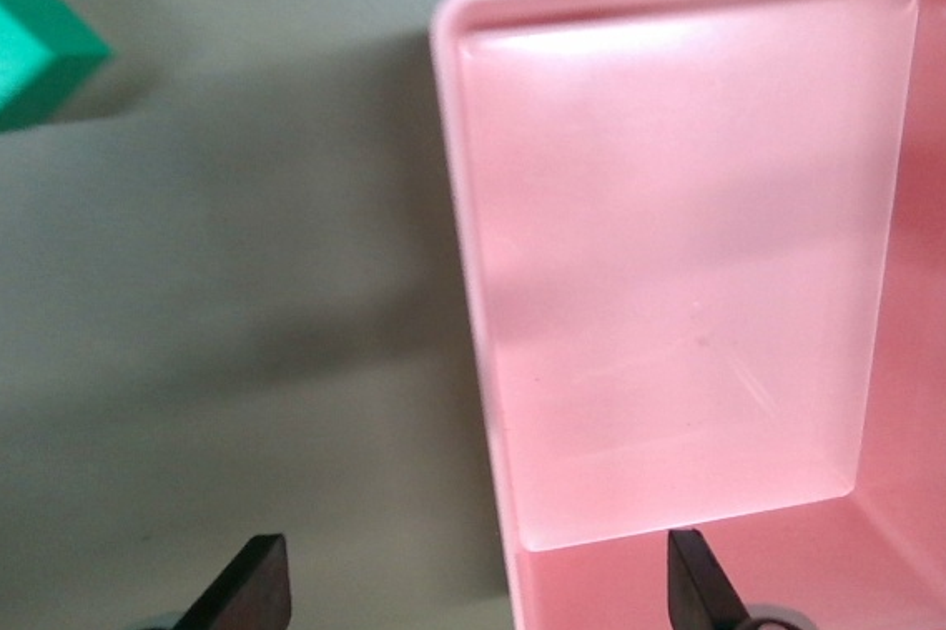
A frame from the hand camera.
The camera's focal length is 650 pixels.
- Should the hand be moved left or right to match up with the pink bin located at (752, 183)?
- Right.
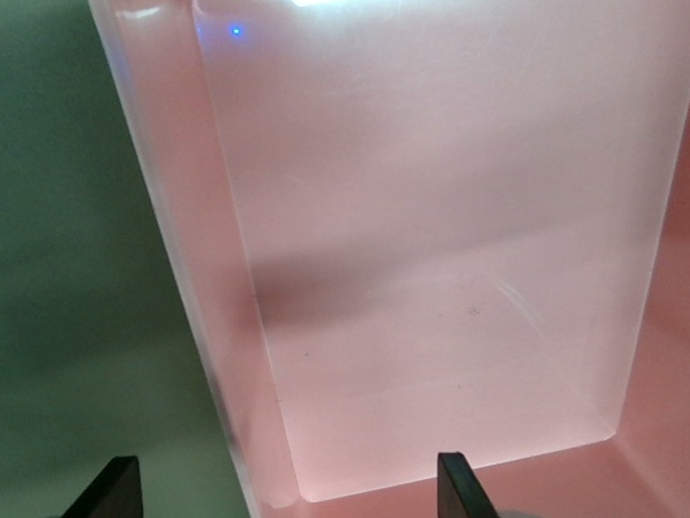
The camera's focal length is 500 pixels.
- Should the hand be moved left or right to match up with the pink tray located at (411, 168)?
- Right.
